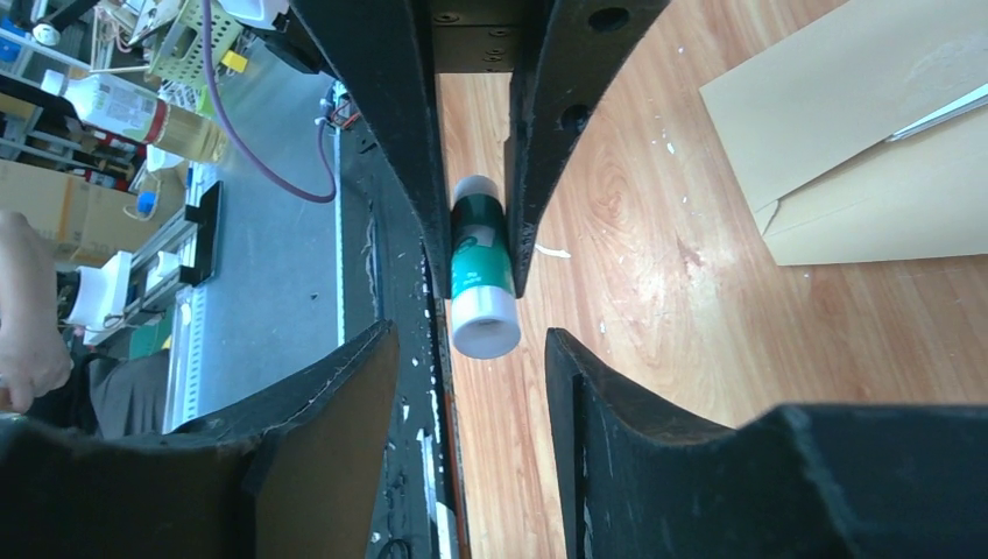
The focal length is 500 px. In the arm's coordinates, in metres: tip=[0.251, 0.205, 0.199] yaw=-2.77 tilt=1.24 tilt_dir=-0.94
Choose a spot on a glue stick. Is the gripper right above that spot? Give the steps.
Glue stick: at (485, 305)
Spot straight below the gripper: (468, 337)
Gap right in the image ≈ 0.012 m
Gap up in the image ≈ 0.006 m
Image right, in the arm's axes = (cos(yaw), sin(yaw)) = (cos(-2.77), sin(-2.77)) = (-0.932, -0.363)
Image up, in the arm's axes = (-sin(yaw), cos(yaw)) = (0.363, -0.932)
Move = gap right · image right + gap up · image up = 0.012 · (-0.932, -0.363) + 0.006 · (0.363, -0.932) = (-0.009, -0.010) m
New position = tip + move = (0.251, 0.205) + (-0.009, -0.010) = (0.242, 0.195) m
Length of the move = √((-0.009)² + (-0.010)²) = 0.013 m
Lined up (within 0.02 m)? 0.013 < 0.02, so yes
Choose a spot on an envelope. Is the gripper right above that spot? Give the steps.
Envelope: at (859, 198)
Spot straight below the gripper: (468, 337)
Gap right in the image ≈ 0.105 m
Gap up in the image ≈ 0.082 m
Image right, in the arm's axes = (cos(yaw), sin(yaw)) = (cos(-2.77), sin(-2.77)) = (-0.932, -0.363)
Image up, in the arm's axes = (-sin(yaw), cos(yaw)) = (0.363, -0.932)
Move = gap right · image right + gap up · image up = 0.105 · (-0.932, -0.363) + 0.082 · (0.363, -0.932) = (-0.068, -0.115) m
New position = tip + move = (0.251, 0.205) + (-0.068, -0.115) = (0.183, 0.090) m
Length of the move = √((-0.068)² + (-0.115)²) = 0.134 m
Lined up (within 0.02 m)? 0.134 ≥ 0.02, so no
